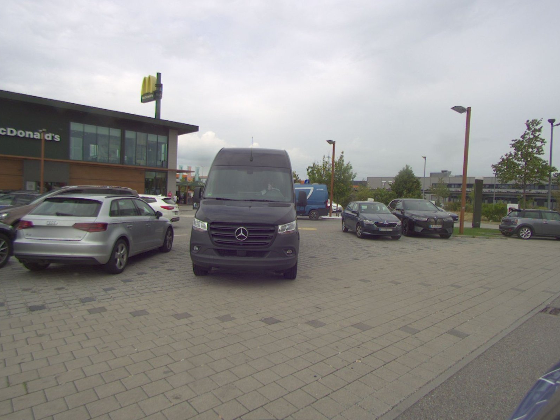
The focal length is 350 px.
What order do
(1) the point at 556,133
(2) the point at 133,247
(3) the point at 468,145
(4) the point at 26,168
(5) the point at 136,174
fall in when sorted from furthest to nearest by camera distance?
(5) the point at 136,174 → (4) the point at 26,168 → (1) the point at 556,133 → (3) the point at 468,145 → (2) the point at 133,247

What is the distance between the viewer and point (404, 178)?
139 ft

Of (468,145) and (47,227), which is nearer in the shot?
(47,227)

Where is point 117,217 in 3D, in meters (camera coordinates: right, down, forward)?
(-3.04, 0.13, 6.42)

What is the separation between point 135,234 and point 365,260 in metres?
5.37

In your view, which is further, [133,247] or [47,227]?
[133,247]

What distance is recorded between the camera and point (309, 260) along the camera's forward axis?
8.46 meters

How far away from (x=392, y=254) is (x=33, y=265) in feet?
27.5

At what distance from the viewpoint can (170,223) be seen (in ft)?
29.8

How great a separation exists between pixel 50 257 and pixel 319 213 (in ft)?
65.3

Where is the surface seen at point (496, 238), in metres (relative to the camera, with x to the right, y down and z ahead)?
(9.44, 1.20, 15.46)

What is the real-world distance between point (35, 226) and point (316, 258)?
5.98 metres

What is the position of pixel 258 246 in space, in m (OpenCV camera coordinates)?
(-0.35, 0.59, 5.72)

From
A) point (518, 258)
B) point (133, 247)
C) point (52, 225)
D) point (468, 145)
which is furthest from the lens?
point (468, 145)

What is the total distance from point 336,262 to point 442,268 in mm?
2396

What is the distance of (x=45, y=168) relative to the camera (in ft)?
104

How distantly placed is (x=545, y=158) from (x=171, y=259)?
67.7 feet

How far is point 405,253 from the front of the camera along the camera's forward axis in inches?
393

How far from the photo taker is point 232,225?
568 cm

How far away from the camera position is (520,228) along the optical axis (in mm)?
16817

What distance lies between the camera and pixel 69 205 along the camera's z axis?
6550mm

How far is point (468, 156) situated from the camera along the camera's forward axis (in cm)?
1665

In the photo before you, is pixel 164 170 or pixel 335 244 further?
pixel 164 170
